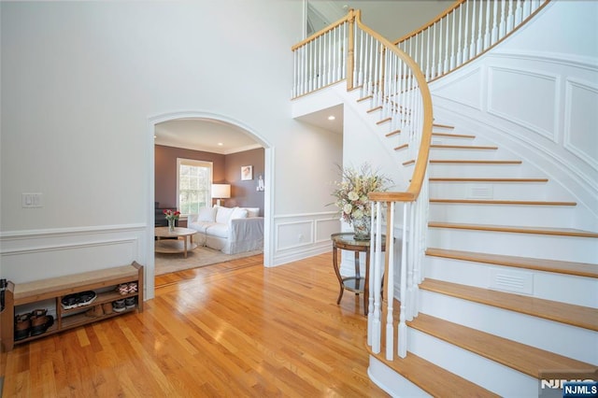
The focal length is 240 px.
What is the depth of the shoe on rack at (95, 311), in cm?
216.8
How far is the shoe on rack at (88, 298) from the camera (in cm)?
213.7
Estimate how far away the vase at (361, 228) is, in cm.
244.5
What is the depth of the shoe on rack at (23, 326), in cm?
183.4
